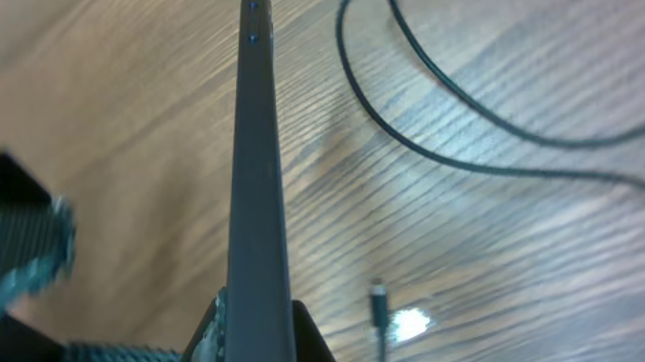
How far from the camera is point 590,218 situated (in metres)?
0.283

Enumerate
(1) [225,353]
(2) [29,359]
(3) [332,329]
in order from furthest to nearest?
(3) [332,329] → (2) [29,359] → (1) [225,353]

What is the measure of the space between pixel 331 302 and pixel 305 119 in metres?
0.133

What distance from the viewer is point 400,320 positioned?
30.3cm

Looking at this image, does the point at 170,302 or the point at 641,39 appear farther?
the point at 170,302

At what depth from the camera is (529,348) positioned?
0.284 m

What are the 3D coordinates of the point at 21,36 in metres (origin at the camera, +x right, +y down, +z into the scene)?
(-0.309, -0.148, 0.416)

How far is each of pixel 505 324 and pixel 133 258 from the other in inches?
10.99

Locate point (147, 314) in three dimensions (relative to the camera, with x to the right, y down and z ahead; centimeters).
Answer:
(-14.2, 10.9, 35.2)

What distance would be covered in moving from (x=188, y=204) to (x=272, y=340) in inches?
12.11

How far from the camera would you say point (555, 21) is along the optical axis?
0.299 metres

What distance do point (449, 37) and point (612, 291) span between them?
7.25 inches

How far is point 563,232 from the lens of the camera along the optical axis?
28.6 cm

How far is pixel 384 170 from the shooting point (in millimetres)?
317

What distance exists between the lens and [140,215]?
0.364 meters

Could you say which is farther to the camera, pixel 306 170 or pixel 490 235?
pixel 306 170

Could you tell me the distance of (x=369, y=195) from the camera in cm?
31.7

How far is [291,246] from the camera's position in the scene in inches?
12.88

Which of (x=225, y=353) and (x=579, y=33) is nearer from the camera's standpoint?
(x=225, y=353)

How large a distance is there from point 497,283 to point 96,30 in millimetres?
401

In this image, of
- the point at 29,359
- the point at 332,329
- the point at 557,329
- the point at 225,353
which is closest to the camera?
the point at 225,353

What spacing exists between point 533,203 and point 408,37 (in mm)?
138

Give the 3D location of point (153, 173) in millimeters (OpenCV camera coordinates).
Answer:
(-145, -6, 366)
